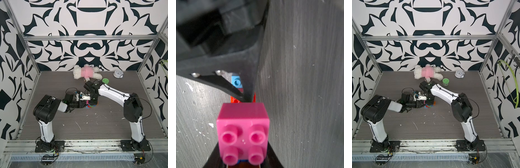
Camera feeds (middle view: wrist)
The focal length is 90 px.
How far back from the lens is the pink brick located at <242, 131>? (in meters) Return JSON.

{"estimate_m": 0.058}

how much left or right till im lined up with the pink brick located at <242, 131>
(in meters) Return JSON. Count right as positive.

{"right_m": -0.003}

From the wrist camera's point of view, how high or low is the pink brick located at <242, 131> relative to the gripper's aim? (in meters) Return JSON. Count up as positive.

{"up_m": 0.038}

